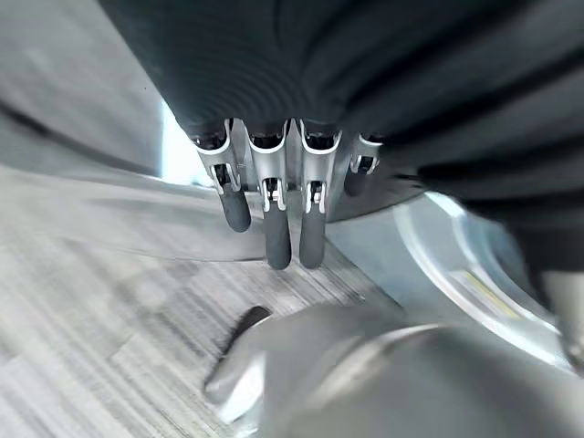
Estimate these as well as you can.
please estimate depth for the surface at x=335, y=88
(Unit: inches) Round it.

3 inches

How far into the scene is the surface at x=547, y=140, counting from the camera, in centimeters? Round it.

6 centimeters

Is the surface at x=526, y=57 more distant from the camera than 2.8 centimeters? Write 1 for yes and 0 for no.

1

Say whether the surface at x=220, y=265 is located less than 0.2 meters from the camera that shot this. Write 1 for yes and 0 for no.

0

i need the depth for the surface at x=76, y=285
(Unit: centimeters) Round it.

55 centimeters

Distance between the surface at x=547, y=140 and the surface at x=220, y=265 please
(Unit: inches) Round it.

23 inches

